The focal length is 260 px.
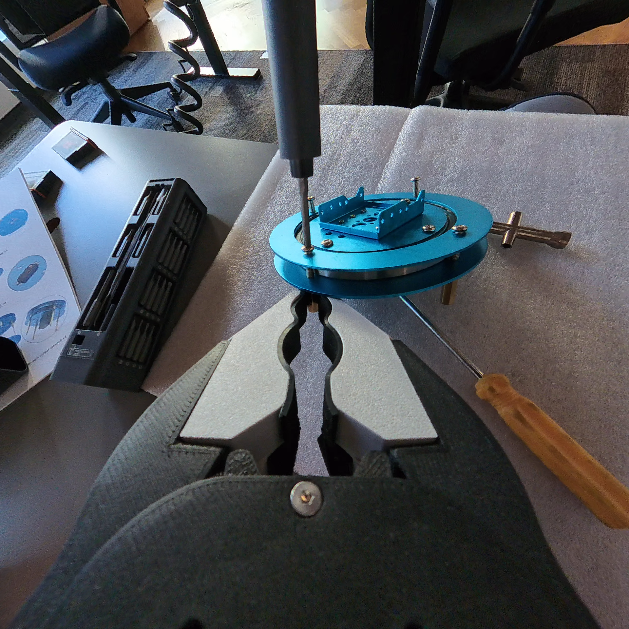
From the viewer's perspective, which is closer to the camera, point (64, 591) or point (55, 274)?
point (64, 591)

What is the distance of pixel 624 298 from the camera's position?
0.147m

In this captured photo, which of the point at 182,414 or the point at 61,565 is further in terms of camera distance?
the point at 182,414

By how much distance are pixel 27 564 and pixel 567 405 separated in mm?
325

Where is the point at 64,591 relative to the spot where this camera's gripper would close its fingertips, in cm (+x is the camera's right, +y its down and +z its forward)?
(-4.0, 5.9, -11.0)

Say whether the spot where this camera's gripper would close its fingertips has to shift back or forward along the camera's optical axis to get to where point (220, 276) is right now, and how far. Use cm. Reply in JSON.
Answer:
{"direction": "forward", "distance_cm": 6.1}

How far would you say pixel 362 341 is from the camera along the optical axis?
9.5cm

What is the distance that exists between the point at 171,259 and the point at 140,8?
140.72 inches

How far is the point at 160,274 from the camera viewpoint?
201mm

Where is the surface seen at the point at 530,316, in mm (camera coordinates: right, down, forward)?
(126, 1, 154)

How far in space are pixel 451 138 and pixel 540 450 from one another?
0.225 meters

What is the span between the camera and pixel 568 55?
1192 millimetres

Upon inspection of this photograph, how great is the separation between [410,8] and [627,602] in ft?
2.224

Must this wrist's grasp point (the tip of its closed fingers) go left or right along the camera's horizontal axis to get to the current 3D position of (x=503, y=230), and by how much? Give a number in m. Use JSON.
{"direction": "right", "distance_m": 0.120}

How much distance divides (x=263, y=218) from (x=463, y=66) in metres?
0.844

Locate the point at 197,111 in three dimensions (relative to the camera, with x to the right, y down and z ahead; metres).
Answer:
(-0.732, -1.263, 1.645)

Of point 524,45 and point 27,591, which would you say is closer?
point 27,591

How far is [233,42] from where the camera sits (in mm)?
1912

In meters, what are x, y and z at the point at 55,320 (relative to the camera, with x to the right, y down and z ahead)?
(-0.232, 0.005, 0.236)

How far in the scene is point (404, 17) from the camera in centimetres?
42.9

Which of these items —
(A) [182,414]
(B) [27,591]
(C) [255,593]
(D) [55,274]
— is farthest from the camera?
(D) [55,274]

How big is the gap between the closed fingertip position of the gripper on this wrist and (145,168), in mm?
288

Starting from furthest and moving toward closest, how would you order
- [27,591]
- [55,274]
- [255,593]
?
[55,274] > [27,591] > [255,593]

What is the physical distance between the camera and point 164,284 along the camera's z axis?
0.672 feet

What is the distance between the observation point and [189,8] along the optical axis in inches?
55.31

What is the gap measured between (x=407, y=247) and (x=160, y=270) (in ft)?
0.584

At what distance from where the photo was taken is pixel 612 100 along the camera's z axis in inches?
41.44
